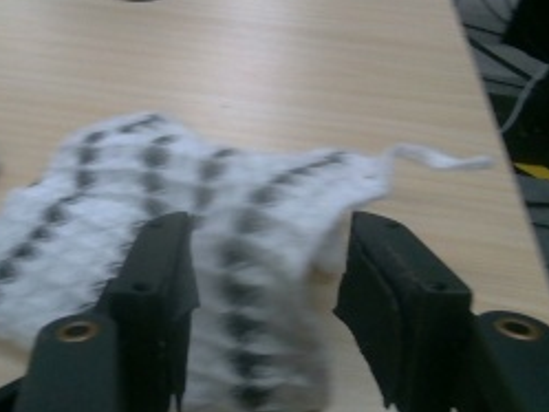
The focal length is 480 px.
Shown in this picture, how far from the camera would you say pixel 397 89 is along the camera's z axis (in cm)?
31.1

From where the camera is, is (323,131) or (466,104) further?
(466,104)

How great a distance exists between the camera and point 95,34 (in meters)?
0.325

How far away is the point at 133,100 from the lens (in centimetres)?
27.8

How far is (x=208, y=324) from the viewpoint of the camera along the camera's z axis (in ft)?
0.472

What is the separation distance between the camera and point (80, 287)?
165 millimetres

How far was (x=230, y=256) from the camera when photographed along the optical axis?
0.145 m

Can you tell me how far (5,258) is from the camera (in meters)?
0.168

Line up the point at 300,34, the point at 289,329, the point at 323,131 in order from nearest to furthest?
1. the point at 289,329
2. the point at 323,131
3. the point at 300,34

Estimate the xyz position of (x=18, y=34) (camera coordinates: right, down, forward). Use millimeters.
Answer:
(-177, -119, 317)

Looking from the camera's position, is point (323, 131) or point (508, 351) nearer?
point (508, 351)

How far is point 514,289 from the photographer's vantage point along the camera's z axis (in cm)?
21.1

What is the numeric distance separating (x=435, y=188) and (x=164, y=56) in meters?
0.189

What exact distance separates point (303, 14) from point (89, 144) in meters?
0.230

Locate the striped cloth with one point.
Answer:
[201, 243]

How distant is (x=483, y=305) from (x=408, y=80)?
0.169 metres

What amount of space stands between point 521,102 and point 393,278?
1.535 metres

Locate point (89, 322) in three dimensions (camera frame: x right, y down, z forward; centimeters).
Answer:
(-2.7, 1.7, 6.7)
